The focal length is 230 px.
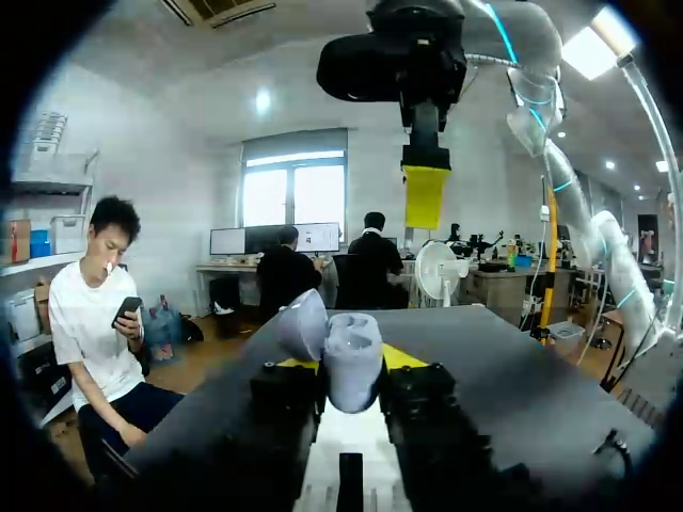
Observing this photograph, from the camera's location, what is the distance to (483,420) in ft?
0.649

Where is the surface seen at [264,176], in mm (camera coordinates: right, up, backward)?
(-1285, 1241, -2965)

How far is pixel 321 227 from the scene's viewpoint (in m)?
2.443

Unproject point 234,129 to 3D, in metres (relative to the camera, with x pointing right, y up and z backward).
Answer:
(-1.580, 1.770, -2.347)

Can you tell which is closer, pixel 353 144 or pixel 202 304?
pixel 202 304

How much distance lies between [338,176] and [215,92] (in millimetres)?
1993

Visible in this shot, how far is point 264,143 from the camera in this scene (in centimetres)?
281.5

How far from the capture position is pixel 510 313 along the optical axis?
4.328ft

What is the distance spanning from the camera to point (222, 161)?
2687 millimetres

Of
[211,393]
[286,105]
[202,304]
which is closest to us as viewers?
[211,393]

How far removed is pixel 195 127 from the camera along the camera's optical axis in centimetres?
201.2

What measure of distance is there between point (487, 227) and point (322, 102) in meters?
2.594

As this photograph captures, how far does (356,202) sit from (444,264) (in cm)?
194.1

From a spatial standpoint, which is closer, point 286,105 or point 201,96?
point 201,96

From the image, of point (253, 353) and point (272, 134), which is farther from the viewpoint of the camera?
point (272, 134)

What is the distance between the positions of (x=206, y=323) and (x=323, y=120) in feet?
9.708

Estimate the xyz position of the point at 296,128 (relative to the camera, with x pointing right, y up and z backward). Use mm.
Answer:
(-752, 1798, -2607)

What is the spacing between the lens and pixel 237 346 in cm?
179.9

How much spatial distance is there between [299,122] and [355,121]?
0.742 meters

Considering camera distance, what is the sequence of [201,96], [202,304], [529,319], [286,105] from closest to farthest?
1. [529,319]
2. [201,96]
3. [286,105]
4. [202,304]

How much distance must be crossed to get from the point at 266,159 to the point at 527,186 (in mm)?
3906

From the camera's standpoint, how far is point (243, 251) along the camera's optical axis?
2463 mm

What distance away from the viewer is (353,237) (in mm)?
2908
